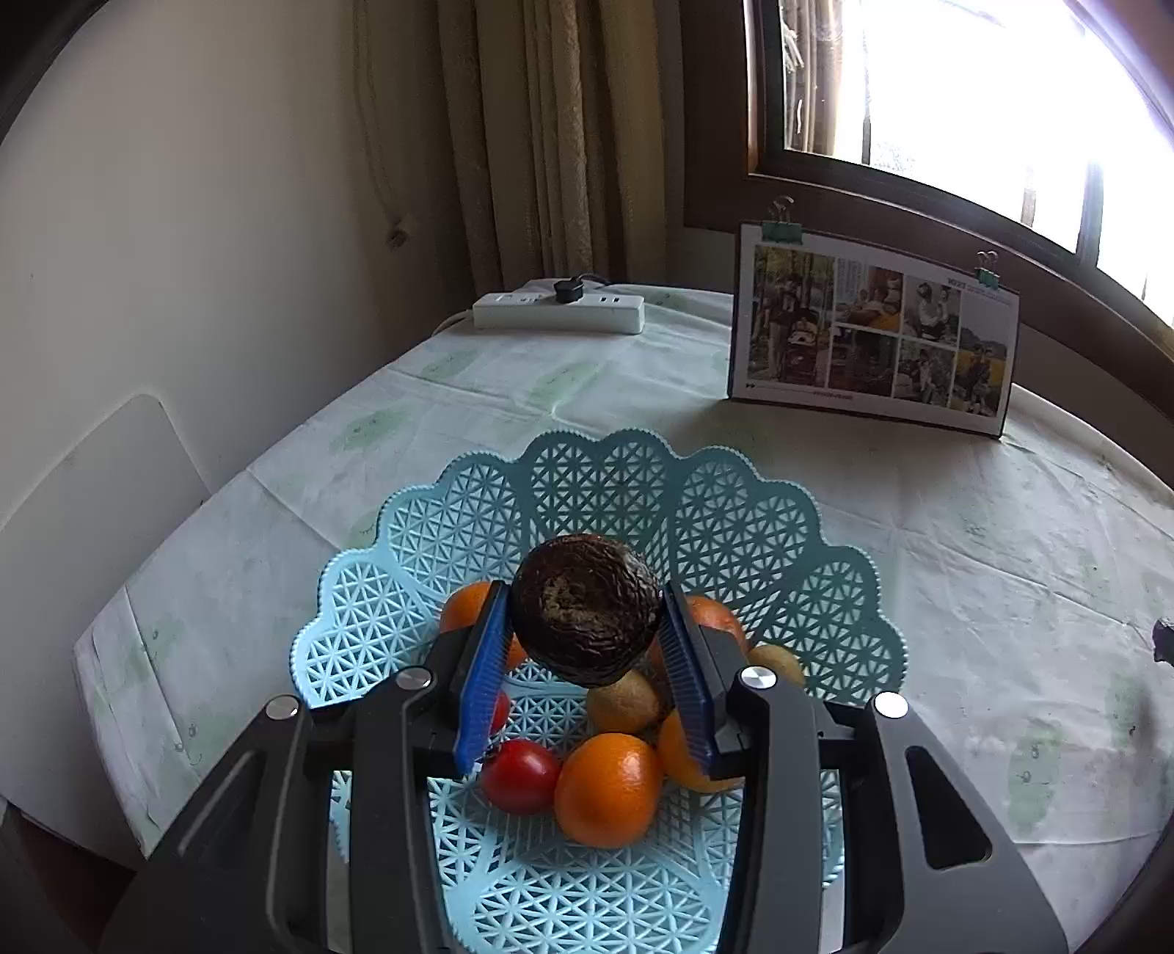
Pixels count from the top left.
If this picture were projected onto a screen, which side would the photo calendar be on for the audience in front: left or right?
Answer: right
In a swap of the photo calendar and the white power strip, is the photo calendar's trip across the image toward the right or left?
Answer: left
